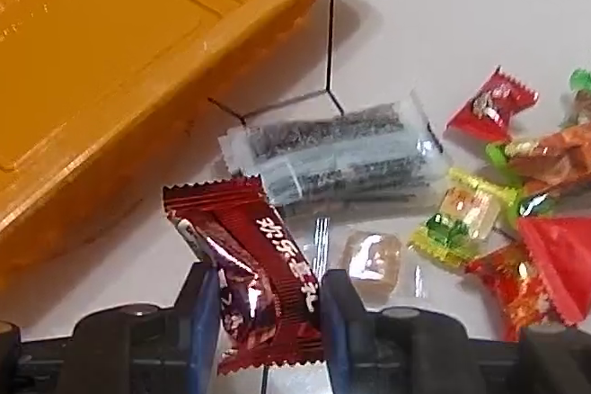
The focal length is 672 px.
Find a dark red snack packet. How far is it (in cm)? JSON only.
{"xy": [257, 259], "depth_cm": 15.5}
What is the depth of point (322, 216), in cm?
26.4
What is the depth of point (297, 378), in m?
0.23
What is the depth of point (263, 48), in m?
0.32
